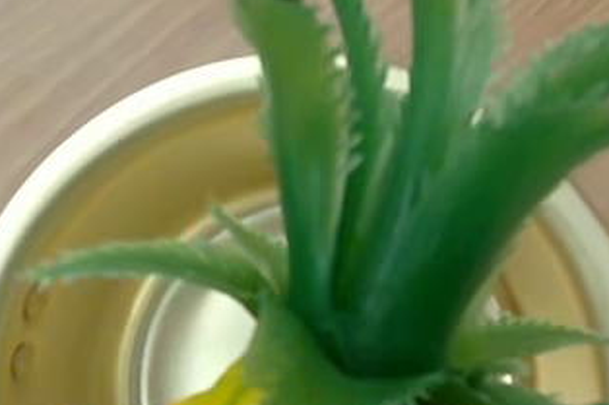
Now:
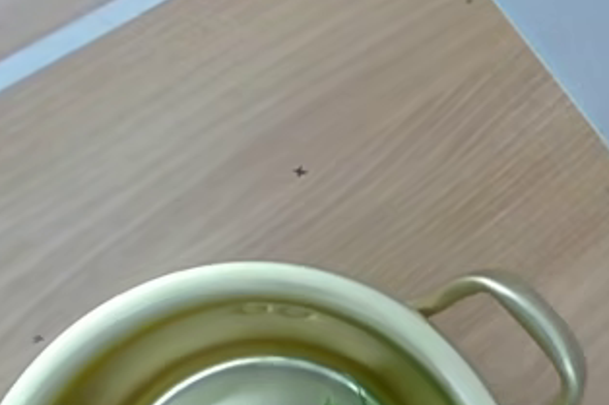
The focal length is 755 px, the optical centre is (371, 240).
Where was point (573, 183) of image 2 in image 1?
out of view
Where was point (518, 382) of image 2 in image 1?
out of view
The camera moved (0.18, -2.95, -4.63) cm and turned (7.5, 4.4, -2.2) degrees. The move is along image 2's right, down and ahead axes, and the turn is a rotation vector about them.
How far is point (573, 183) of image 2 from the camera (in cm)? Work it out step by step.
Same point in image 1: out of view, so can't triangulate
Estimated depth ≈ 32.4 cm
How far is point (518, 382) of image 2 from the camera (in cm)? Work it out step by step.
Same point in image 1: out of view, so can't triangulate
Estimated depth ≈ 30.0 cm
